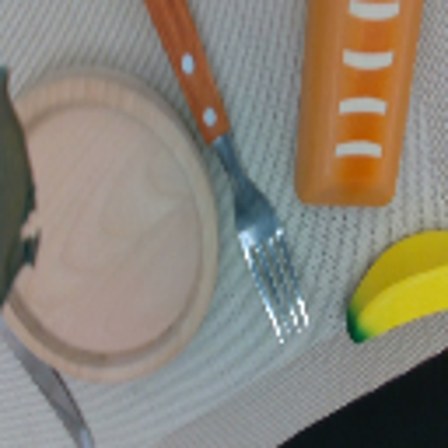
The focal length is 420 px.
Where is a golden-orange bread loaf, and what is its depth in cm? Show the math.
Location: (358, 96)
Endpoints: (301, 97), (409, 105)
Apparent size = √((409 - 301)² + (105 - 97)²) = 108 px
Real size ≈ 4.8 cm
Distance from the camera = focal length × real size / apparent size = 420 × 4.8 / 108 = 18.7 cm
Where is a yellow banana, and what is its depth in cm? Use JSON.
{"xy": [404, 288], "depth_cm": 22.4}
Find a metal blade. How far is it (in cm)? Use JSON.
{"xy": [54, 393], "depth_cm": 27.8}
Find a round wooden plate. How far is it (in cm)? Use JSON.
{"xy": [106, 218], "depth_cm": 22.8}
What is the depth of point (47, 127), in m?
0.217
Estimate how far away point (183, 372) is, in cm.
26.9
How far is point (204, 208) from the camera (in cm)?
21.5
